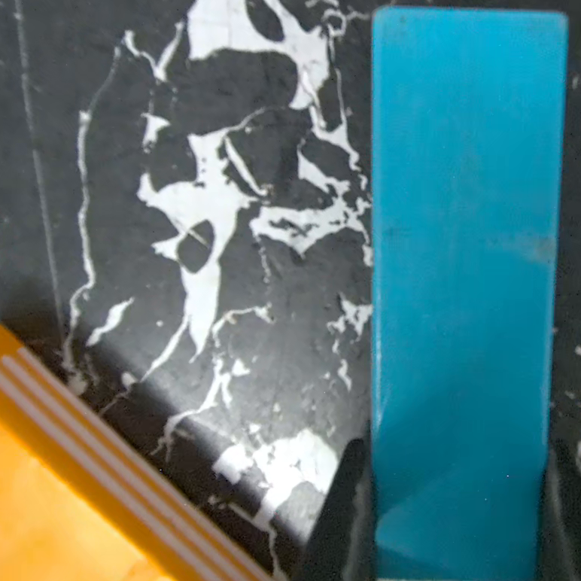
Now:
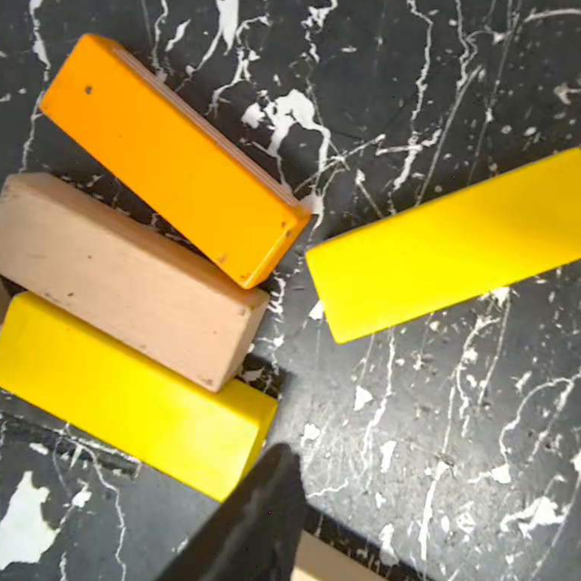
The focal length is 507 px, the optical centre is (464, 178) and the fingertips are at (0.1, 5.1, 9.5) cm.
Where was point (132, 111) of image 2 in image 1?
[8, 496]
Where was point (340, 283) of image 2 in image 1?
out of view
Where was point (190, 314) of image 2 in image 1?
out of view
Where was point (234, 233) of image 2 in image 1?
out of view
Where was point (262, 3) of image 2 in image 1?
[261, 286]
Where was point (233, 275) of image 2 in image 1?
out of view
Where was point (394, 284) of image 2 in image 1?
out of view
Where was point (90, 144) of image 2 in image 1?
out of view
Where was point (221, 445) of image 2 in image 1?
out of view
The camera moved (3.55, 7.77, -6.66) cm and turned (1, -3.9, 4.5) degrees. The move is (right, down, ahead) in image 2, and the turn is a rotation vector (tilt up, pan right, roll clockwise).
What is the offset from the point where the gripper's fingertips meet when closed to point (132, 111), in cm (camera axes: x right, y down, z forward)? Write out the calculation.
In image 1: (8, 496)
Lens distortion: small
Corrected for the turn = (8, 496) rotated by (-1, 3.9, -4.5) degrees = (87, 523)
Shift in y = 523 - 111 = 412 px
Pixels from centre = 523 - 178 = 345 px
Depth = (focal length * move down - pixels from centre * move ahead) / shift = (507 * 7.77 - 345 * (-6.66)) / 412 = (3939.39 - (-2297.7)) / 412 = 6237.09 / 412 = 15.1 cm
Right of the camera = (x - centre x) * depth / focal length = (132 - 464) * 15.1 / 507 = -9.9 cm
Down from the camera = (y - centre y) * depth / focal length = (111 - 178) * 15.1 / 507 = -2.0 cm
Offset = (right, down, depth) - fingertips = (-9.9, -2.0, 15.1) - (0.1, 5.1, 9.5) = (-10.0, -7.1, 5.6) cm
Would the fingertips close on that exact spot? no
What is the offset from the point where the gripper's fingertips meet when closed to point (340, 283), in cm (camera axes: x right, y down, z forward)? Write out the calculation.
In image 1: out of view, so can't triangulate
Depth ~ 15.5 cm
Right of the camera ~ -3.8 cm
Down from the camera ~ 3.0 cm
Offset = (right, down, depth) - fingertips = (-3.8, 3.0, 15.5) - (0.1, 5.1, 9.5) = (-3.9, -2.1, 6.0) cm
Would the fingertips close on that exact spot? no
